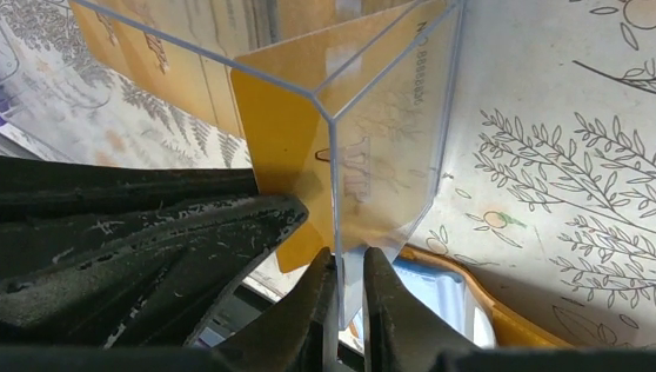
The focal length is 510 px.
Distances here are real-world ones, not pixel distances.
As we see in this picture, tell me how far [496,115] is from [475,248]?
0.065 m

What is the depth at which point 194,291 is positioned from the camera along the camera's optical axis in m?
0.137

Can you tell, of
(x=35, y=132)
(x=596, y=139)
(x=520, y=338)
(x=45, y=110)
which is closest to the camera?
(x=596, y=139)

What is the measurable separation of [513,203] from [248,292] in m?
0.272

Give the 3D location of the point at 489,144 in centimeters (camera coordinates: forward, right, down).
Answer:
(15.7, 5.1, -1.3)

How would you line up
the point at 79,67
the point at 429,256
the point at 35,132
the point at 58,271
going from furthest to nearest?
the point at 35,132 > the point at 79,67 > the point at 429,256 > the point at 58,271

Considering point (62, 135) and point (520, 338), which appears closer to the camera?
point (520, 338)

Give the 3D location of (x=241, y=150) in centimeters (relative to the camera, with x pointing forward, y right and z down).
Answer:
(25.6, -4.3, -1.8)

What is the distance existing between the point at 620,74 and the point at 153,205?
11.9 centimetres

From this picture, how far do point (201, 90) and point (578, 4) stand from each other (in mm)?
145

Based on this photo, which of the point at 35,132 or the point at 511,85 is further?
the point at 35,132

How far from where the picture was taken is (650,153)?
0.126m

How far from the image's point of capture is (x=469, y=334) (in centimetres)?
21.7

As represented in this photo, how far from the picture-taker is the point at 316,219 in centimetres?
15.4

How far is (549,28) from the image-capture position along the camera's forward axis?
12.2 centimetres

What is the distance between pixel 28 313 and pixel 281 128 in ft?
0.230

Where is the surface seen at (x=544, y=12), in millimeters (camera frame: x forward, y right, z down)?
(120, 53, -42)

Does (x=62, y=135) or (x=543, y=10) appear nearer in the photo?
(x=543, y=10)

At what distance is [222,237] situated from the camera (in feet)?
0.424

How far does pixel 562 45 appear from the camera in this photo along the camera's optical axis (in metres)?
0.123

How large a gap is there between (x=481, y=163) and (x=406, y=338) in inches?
3.83

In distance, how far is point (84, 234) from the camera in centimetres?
11.1

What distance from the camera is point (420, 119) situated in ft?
0.491
